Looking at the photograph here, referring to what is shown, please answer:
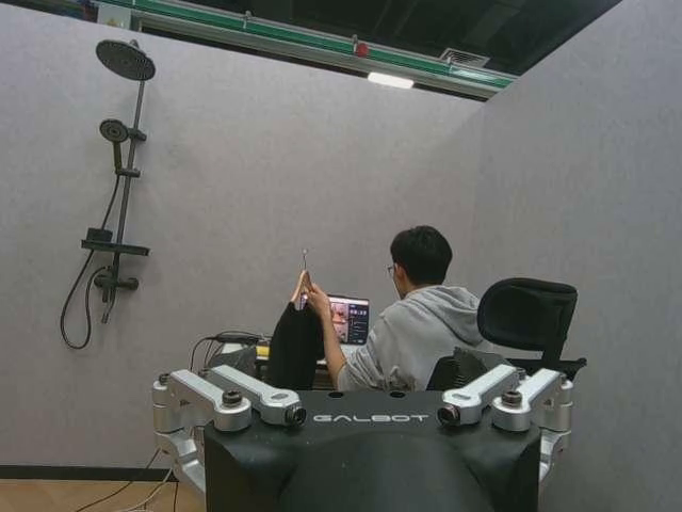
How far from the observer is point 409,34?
3.72 meters

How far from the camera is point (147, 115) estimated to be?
1834 millimetres

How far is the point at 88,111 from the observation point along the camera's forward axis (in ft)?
5.84

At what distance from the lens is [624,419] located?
1163 mm

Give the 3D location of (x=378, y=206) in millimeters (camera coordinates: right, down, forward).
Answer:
(212, -197, 2070)

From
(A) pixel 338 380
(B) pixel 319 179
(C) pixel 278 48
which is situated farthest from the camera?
(C) pixel 278 48

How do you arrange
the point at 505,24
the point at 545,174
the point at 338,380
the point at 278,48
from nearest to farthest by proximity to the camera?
the point at 338,380 < the point at 545,174 < the point at 278,48 < the point at 505,24

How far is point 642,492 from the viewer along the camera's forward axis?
1.10 metres

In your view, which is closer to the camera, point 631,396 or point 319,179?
point 631,396

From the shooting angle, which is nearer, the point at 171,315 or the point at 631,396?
the point at 631,396

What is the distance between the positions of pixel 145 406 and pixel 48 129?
54.96 inches

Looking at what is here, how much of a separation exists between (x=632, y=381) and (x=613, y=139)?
0.81 m

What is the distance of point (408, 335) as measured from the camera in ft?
3.38

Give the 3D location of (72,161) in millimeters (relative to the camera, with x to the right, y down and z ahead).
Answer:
(-1286, -385, 1755)

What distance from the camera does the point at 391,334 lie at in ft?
3.42

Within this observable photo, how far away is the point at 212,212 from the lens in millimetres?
1878

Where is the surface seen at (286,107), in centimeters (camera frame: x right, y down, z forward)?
(-29.3, -72.1, 198.2)

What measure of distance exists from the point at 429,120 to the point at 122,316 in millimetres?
1940

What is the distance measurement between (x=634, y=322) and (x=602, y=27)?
3.520 ft

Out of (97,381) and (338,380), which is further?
(97,381)

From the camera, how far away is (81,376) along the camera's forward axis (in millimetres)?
1719

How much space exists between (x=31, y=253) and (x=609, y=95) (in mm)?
2501

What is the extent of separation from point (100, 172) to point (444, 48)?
3.47 m
